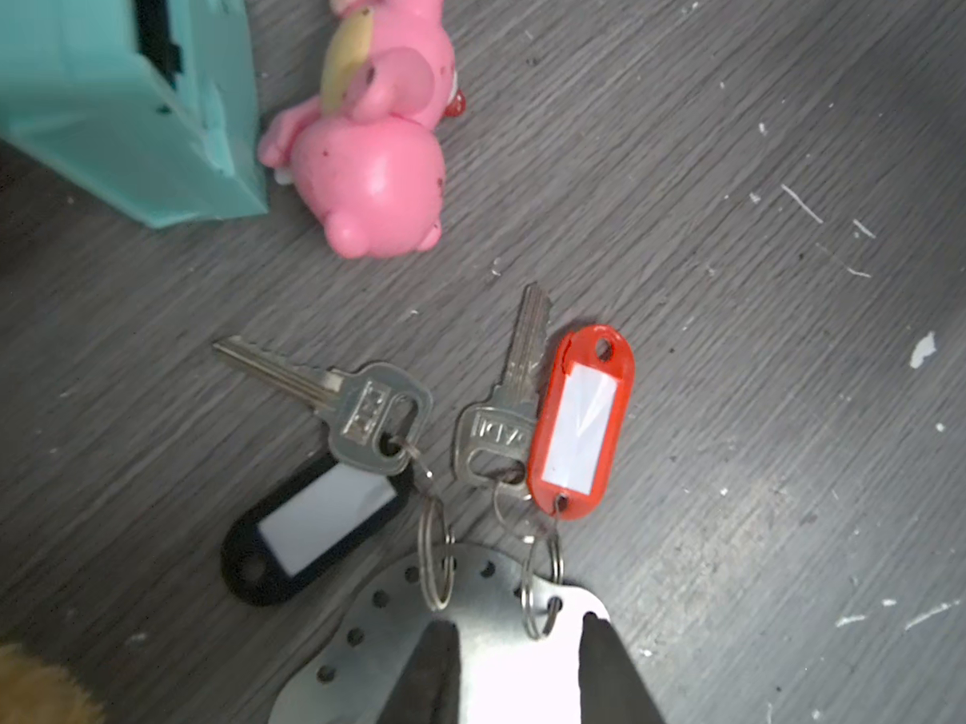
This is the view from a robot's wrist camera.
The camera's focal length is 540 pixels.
<question>One person says the red tag near (577, 431) is left of the metal key near (353, 401) in the camera view; another says right. Which word did the correct person use: left or right?</question>
<answer>Right</answer>
<question>To push the metal key near (353, 401) away from the red tag near (577, 431), which side of the metal key near (353, 401) does my hand go on, right or left, from the camera's view?</question>
<answer>Right</answer>
